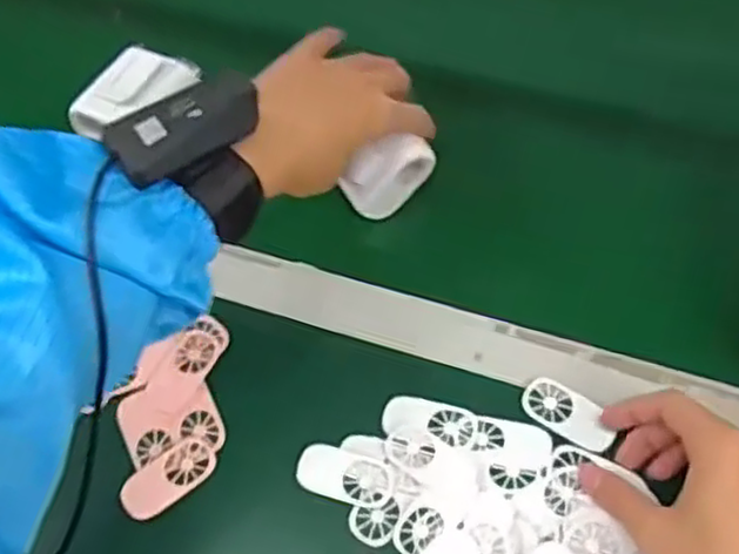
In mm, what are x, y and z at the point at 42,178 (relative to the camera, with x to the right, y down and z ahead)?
(-145, -44, 354)

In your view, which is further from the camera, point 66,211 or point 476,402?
point 476,402

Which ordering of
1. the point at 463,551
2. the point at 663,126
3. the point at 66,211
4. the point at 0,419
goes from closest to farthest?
1. the point at 0,419
2. the point at 66,211
3. the point at 463,551
4. the point at 663,126

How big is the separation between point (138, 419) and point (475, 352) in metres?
0.219

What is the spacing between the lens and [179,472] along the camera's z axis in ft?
1.596

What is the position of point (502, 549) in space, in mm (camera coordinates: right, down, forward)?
(74, 152, 441)

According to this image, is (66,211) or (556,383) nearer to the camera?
(66,211)

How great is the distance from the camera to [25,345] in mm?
322

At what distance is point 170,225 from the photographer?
37.5 centimetres

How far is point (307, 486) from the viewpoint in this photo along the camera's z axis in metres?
0.477

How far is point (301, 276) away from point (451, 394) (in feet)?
0.440

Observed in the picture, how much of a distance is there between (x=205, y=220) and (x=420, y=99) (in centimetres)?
36.4

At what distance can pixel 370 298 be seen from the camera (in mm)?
534

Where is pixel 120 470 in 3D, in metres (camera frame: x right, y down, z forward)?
(-0.152, 0.118, 0.486)

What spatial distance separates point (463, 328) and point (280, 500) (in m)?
0.161

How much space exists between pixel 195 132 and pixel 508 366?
0.255m

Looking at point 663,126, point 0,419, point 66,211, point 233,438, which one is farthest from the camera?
point 663,126

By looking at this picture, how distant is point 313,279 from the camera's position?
0.545 m

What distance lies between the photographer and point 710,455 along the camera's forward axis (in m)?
0.405

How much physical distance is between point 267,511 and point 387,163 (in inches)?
9.41

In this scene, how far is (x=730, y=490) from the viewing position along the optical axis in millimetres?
391

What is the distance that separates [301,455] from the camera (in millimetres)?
485

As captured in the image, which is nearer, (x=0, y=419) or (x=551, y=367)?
(x=0, y=419)
